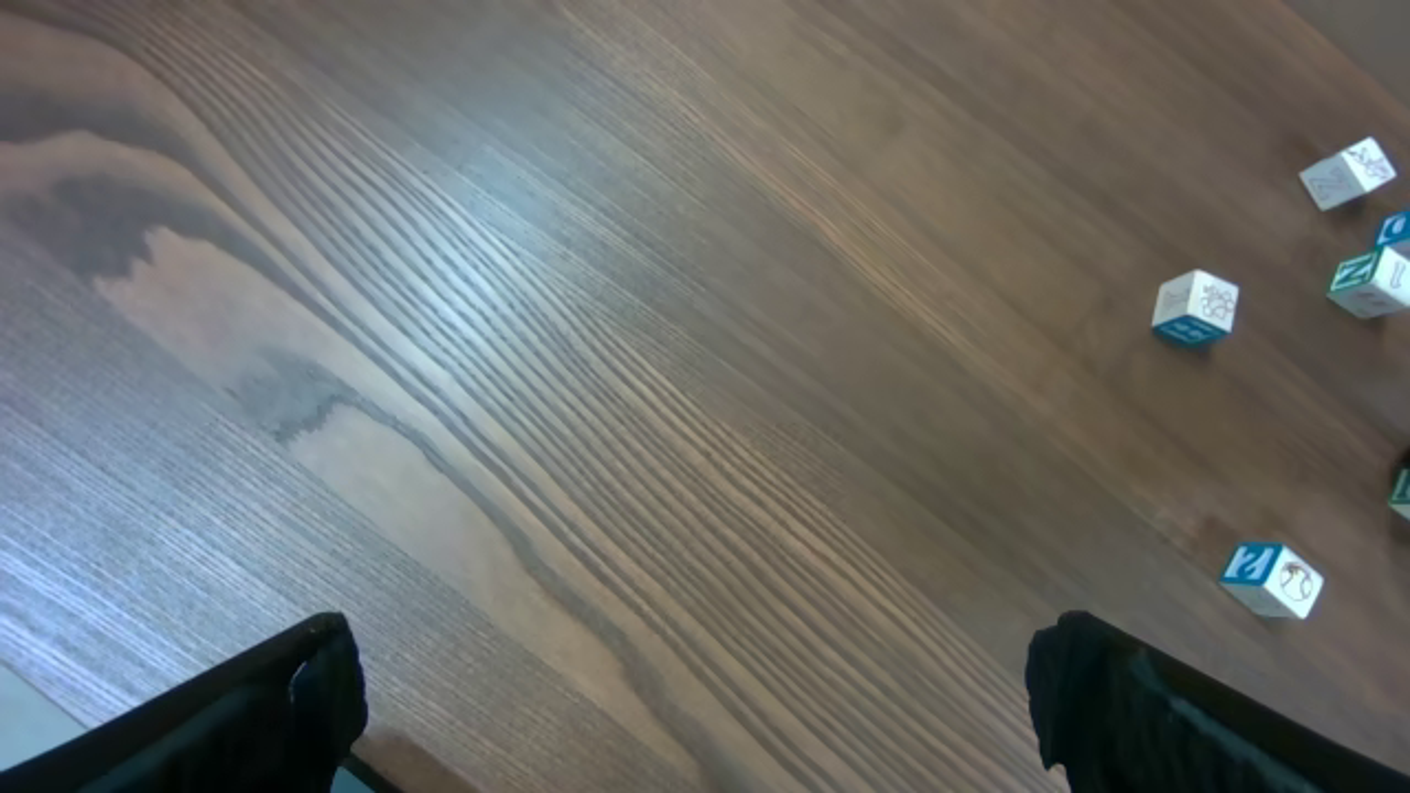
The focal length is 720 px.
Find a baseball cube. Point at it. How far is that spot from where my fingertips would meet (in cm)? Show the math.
Where the fingertips would meet: at (700, 651), depth ≈ 9.5 cm
Baseball cube: at (1270, 580), depth ≈ 39.1 cm
Ahead = object depth - fingertip depth = 39.1 - 9.5 = 29.6 cm
Right of the fingertips ≈ 31.2 cm
Down from the fingertips ≈ 6.7 cm
Straight-line distance = sqrt(ahead^2 + right^2 + down^2) = sqrt(29.6^2 + 31.2^2 + 6.7^2) = 43.5 cm
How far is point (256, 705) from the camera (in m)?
0.075
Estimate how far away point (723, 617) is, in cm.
37.0
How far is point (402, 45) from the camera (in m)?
0.397
